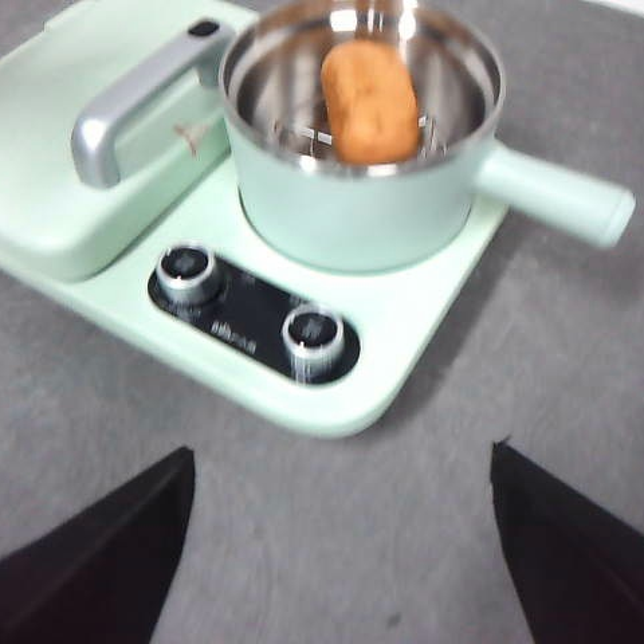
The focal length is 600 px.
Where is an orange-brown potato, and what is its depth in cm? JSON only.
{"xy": [368, 90], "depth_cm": 32.9}
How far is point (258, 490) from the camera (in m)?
0.346
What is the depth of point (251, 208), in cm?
36.1
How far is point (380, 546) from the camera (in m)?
0.331
